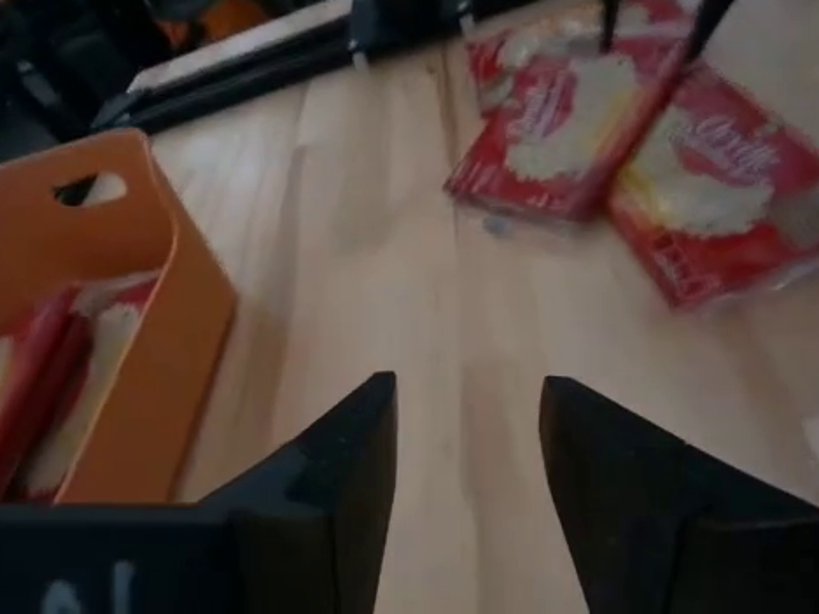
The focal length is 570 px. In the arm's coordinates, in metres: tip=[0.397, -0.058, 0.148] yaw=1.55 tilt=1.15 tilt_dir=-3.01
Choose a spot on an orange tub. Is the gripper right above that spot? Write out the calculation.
Orange tub: pixel (2, 247)
Going straight down, the gripper lands: below the image
Gap right in the image: about -0.329 m
Gap up in the image: about 0.229 m
Image right, in the arm's axes = (cos(yaw), sin(yaw)) = (cos(1.55), sin(1.55)) = (0.021, 1.000)
Image up, in the arm's axes = (-sin(yaw), cos(yaw)) = (-1.000, 0.021)
Move = gap right * image right + gap up * image up = -0.329 * (0.021, 1.000) + 0.229 * (-1.000, 0.021) = (-0.236, -0.324) m
New position = tip + move = (0.397, -0.058) + (-0.236, -0.324) = (0.161, -0.382) m
Distance to move = sqrt((-0.236)^2 + (-0.324)^2) = 0.401 m
Lined up (within 0.02 m)? 0.401 >= 0.02, so no
